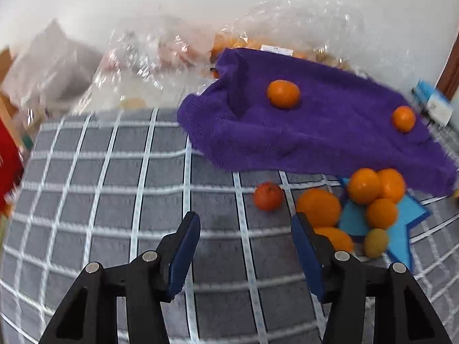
Q: Suppose the lens faces north horizontally: is the small yellow-green fruit @ (376, 243) more to the east or west of the image centre? Answer in JSON.
A: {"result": "east"}
Q: Which way would a fan aimed from the small yellow-green fruit @ (376, 243) at the redder fruit @ (268, 197) push the air, left or right as seen by the camera? Answer in JSON.
A: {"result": "left"}
